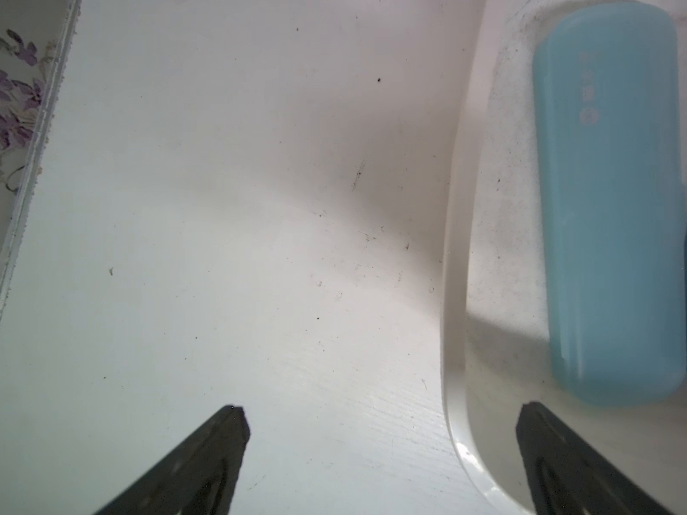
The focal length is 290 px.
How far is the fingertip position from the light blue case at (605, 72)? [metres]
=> 0.206 m
